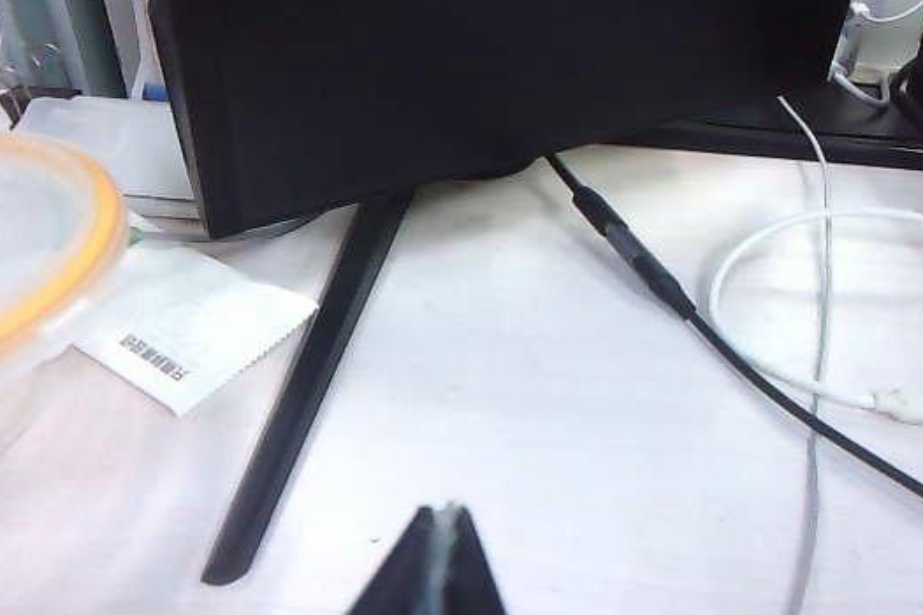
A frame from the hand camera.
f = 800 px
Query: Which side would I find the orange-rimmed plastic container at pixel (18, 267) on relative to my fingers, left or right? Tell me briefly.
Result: The answer is left.
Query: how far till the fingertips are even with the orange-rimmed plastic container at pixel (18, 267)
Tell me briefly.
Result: About 13.8 cm, forward only.
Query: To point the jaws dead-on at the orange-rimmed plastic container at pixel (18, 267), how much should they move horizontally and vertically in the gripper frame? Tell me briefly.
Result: Move 14.5 cm to the left and 5.2 cm down.
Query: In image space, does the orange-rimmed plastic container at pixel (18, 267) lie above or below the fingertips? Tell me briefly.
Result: The orange-rimmed plastic container at pixel (18, 267) appears above the fingertips in the frame.
